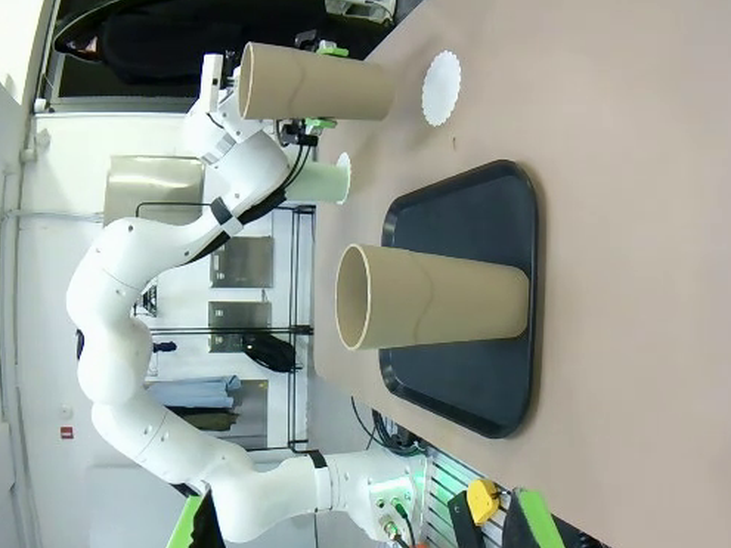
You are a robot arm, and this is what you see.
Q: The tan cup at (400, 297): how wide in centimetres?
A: Approximately 7.2 cm
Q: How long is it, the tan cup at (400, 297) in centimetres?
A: Approximately 16.8 cm
